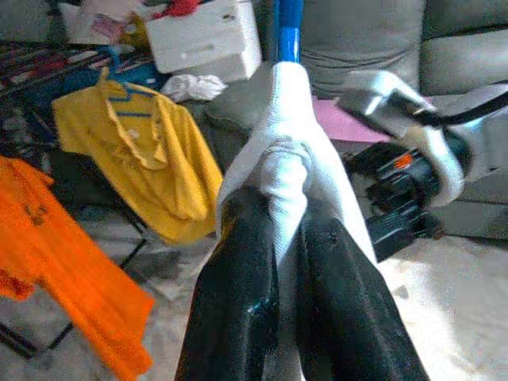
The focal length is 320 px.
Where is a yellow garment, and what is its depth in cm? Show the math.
Pixel: (155, 159)
Edge pixels: (114, 187), (184, 108)
Size in the image = sqrt((184 - 114)^2 + (187 - 108)^2) = 106 px
Actual size: about 31.4 cm
Distance = focal length * actual size / size in the image = 320 * 31.4 / 106 = 94.8 cm
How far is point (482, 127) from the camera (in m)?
0.20
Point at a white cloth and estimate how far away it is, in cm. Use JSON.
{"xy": [288, 159], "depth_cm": 8.3}
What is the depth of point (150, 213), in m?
1.00
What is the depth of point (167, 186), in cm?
94.2
